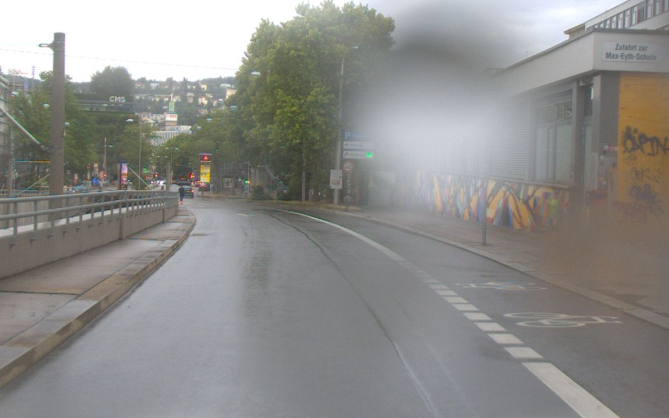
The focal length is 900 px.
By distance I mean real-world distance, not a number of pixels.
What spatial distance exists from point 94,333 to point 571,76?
51.4 feet

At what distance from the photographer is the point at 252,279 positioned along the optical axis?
45.4 feet

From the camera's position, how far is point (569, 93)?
23485 mm

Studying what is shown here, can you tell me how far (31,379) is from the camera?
712cm

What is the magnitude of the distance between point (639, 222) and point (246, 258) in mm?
8966

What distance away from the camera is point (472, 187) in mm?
36769

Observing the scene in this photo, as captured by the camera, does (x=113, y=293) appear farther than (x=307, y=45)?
No

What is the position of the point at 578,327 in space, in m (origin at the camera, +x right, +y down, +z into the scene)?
(2.56, 1.19, 9.55)

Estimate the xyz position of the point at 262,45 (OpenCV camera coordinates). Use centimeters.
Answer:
(-561, -1217, 7003)

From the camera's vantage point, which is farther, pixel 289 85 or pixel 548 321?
pixel 289 85

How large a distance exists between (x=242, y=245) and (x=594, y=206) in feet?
27.0

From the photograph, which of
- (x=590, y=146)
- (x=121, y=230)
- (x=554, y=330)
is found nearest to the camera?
(x=554, y=330)

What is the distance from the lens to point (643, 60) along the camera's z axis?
20013 mm

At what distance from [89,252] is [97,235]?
81 centimetres

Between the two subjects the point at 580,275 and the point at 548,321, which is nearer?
the point at 548,321

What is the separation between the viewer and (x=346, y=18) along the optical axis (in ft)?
196

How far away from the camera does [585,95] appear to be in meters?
22.1

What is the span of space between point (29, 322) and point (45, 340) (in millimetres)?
987

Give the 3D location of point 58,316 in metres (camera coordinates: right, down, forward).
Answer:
(-2.73, 1.02, 9.03)

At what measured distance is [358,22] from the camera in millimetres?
59469

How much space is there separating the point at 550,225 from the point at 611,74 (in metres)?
5.29

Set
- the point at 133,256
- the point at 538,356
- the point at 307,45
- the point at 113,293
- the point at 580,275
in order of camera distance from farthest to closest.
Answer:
the point at 307,45
the point at 133,256
the point at 580,275
the point at 113,293
the point at 538,356

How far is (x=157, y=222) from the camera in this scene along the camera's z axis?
27829 millimetres
